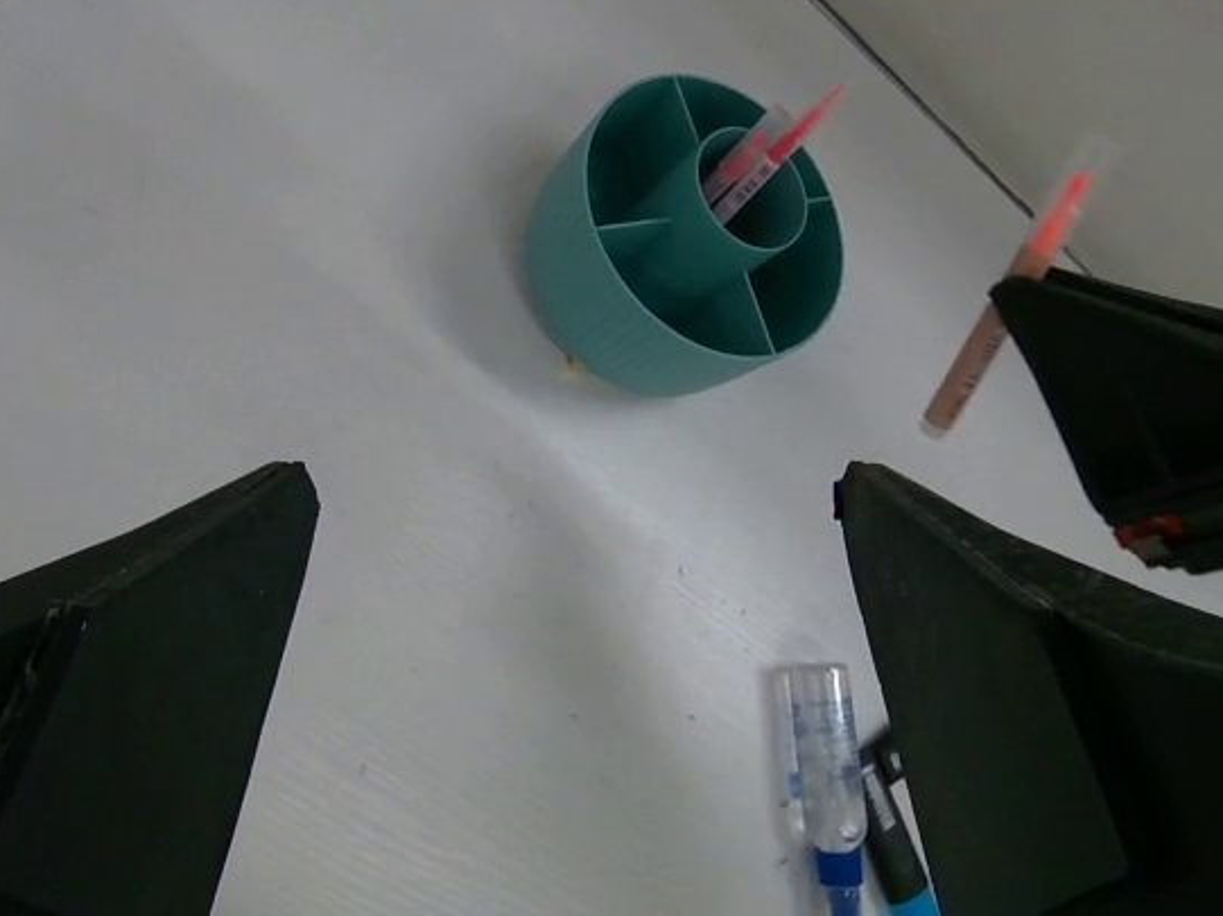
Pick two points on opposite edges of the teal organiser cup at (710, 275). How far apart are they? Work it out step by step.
Real span ≈ 14.7 cm
Opposite edges: (576, 141), (786, 351)
Apparent span = sqrt((786 - 576)^2 + (351 - 141)^2) = 297 px
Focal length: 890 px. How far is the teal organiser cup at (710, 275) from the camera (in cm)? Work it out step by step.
Distance from the camera = focal length * real span / apparent span = 890 * 14.7 / 297 = 44.1 cm
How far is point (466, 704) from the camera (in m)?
0.40
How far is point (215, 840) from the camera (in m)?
0.11
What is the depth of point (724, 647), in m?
0.46
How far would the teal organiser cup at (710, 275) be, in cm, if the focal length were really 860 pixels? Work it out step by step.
Distance from the camera = focal length * real span / apparent span = 860 * 14.7 / 297 = 42.6 cm
